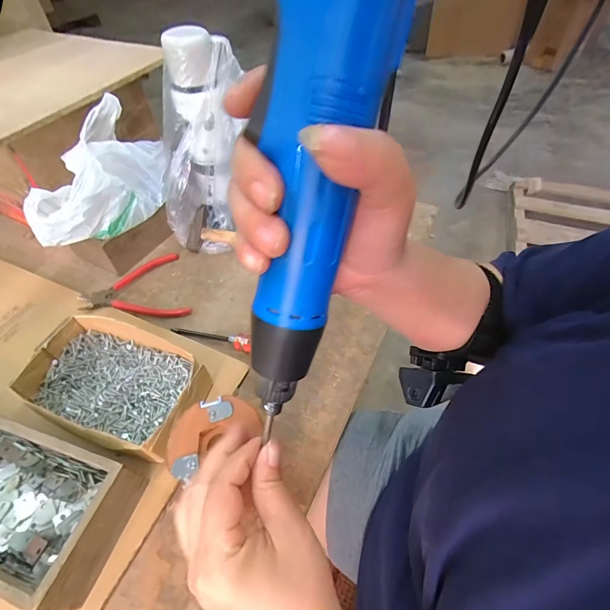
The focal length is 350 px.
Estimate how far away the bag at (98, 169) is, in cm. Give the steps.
Edge pixels: (121, 107), (29, 227)
Actual size ≈ 20.5 cm
Apparent size = √((121 - 29)² + (227 - 107)²) = 151 px
Depth = focal length · actual size / apparent size = 350 · 20.5 / 151 = 47.5 cm
